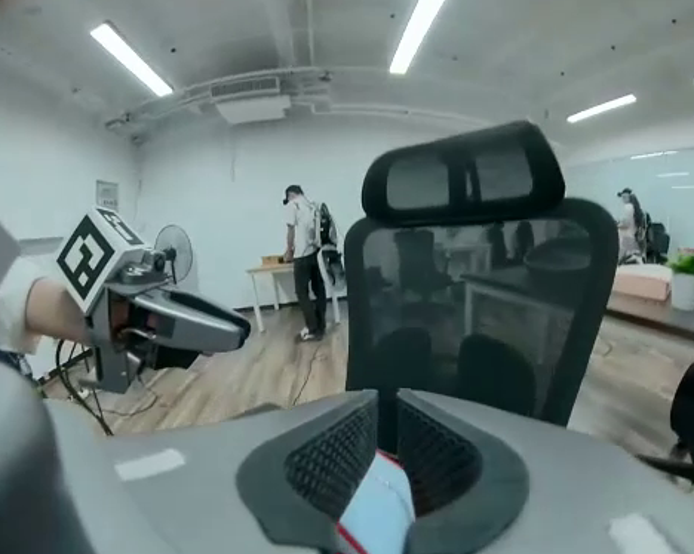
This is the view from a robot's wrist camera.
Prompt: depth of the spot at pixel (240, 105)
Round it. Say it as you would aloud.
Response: two hundred fifty-one centimetres

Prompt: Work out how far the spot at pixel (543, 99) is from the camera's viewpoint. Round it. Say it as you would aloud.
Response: two hundred sixty-six centimetres

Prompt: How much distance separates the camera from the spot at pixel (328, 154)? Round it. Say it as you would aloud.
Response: three hundred twenty-four centimetres

